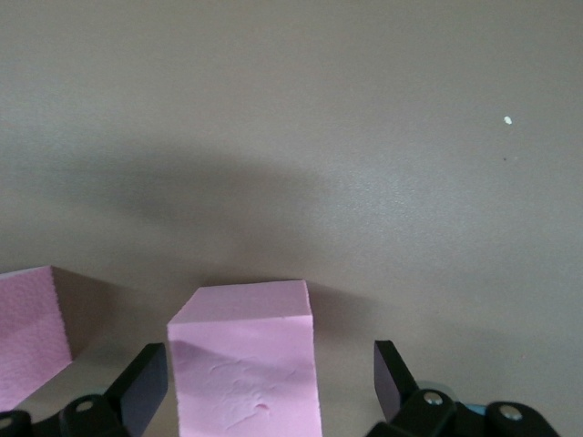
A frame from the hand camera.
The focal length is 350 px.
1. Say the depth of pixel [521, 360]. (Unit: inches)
Approximately 8.4 inches
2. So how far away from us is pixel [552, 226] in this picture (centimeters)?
Approximately 20.7 centimeters
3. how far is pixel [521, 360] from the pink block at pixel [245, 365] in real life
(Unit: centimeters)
Approximately 17.4 centimeters
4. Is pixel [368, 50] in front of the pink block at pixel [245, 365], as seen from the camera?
No
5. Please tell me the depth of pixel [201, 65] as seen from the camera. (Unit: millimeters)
Approximately 196 millimeters
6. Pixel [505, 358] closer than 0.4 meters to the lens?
Yes
